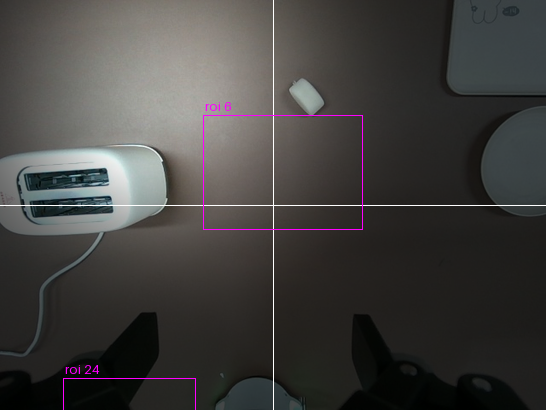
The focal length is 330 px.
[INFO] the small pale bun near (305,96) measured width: 40 mm
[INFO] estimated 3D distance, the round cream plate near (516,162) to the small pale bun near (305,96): 418 mm
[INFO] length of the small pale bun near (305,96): 68 mm
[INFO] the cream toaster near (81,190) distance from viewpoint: 503 mm
